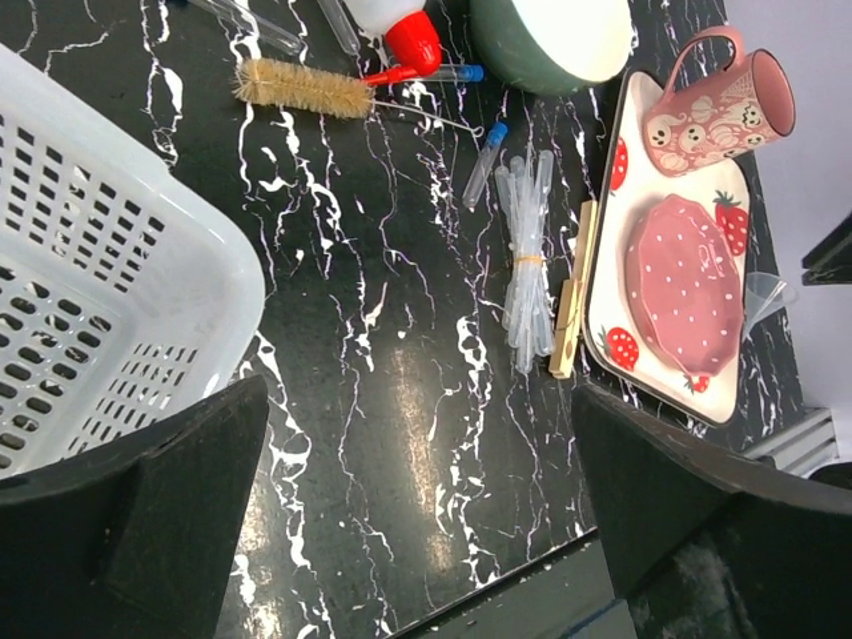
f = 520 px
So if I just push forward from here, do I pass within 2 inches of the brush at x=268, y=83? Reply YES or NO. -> NO
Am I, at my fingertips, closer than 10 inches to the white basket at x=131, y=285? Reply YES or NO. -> YES
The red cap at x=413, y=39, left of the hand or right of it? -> Left
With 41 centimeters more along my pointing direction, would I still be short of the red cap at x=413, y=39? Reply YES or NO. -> NO
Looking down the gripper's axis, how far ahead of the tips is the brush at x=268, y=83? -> 24.1 centimeters
